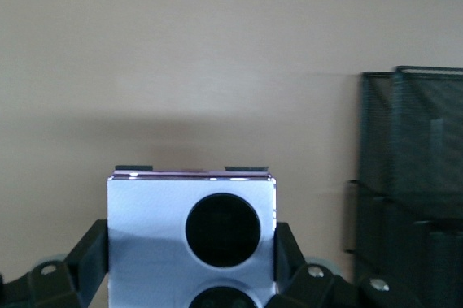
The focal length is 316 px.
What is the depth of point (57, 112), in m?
0.358
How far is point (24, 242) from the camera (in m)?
0.360
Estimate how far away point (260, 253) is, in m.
0.136
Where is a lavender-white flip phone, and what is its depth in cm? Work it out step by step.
Location: (190, 239)
Edge pixels: (109, 239), (272, 239)
Span in pixels = 272 - 109 = 163 px
Real span: about 7.2 cm
Depth = focal length * real span / span in pixels = 316 * 7.2 / 163 = 14.0 cm
